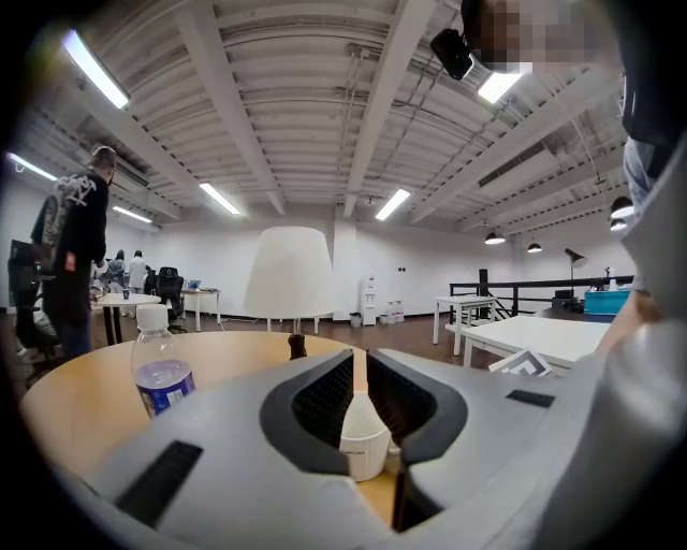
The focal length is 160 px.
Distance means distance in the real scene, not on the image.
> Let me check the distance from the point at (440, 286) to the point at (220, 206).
20.8 ft
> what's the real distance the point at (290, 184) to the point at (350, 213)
4.7 ft
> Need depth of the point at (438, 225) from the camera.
14.5 ft
